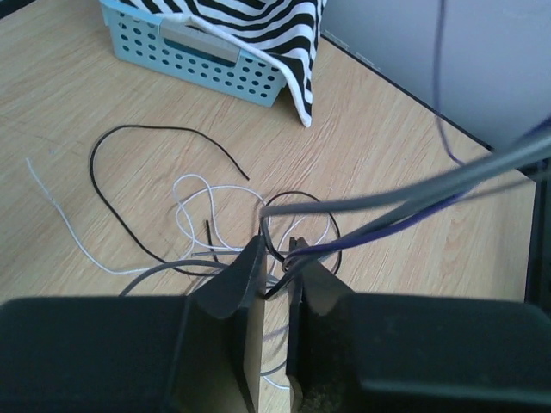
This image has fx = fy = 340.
> Depth reading at the light blue basket near x=207, y=64? (Use "unknown" if it's out of view.)
~37.2 cm.
> Where along the depth axis is the table near x=77, y=112, counting from the camera? (Use "unknown" if it's out of view.)
~34.7 cm.
> At which pixel can you see a black-and-white striped cloth, and how far away, in cm? (Use "unknown" if it's out of view.)
x=268, y=26, 42.3 cm
